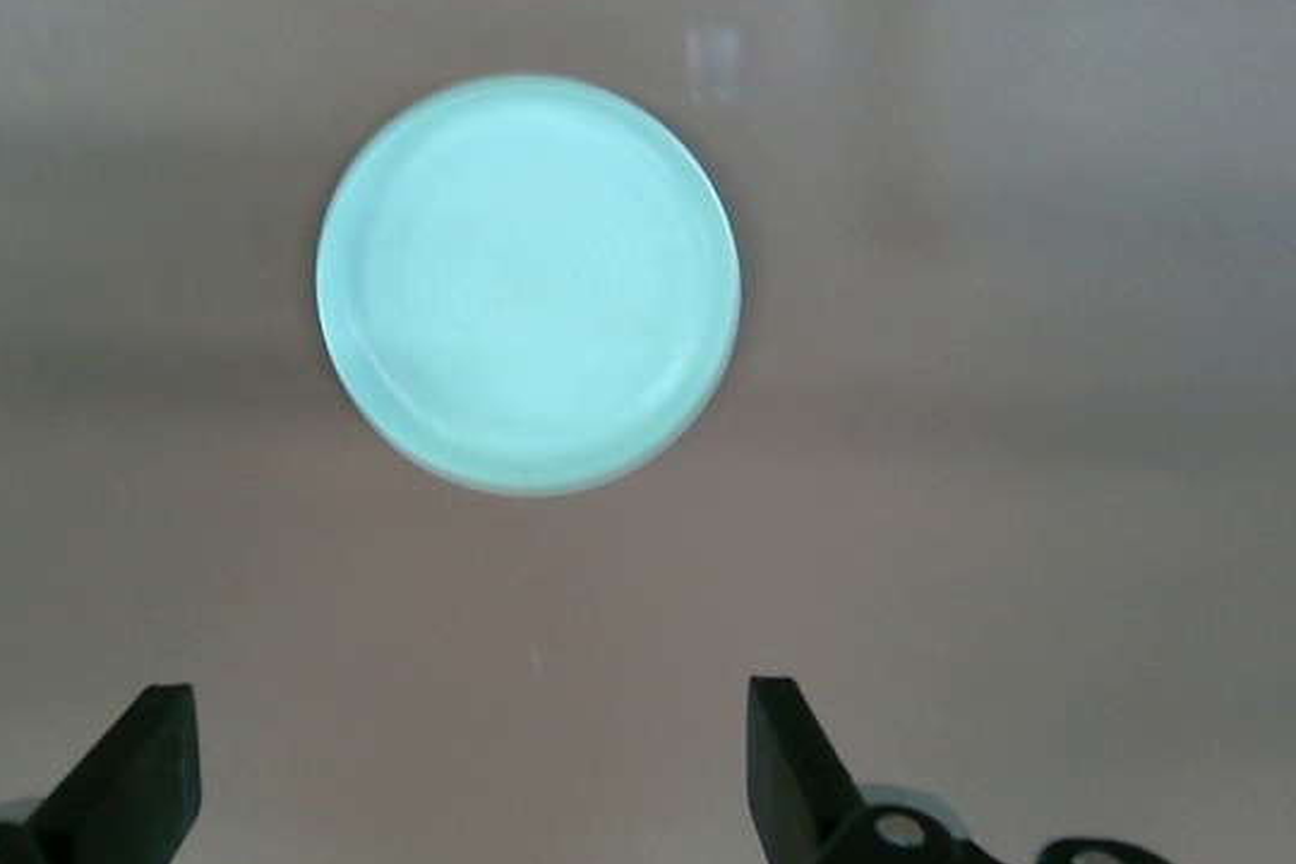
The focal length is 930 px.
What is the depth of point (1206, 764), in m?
0.502
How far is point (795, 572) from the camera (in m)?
0.467
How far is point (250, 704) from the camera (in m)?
0.488
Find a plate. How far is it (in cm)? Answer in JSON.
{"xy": [531, 274], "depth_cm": 42.3}
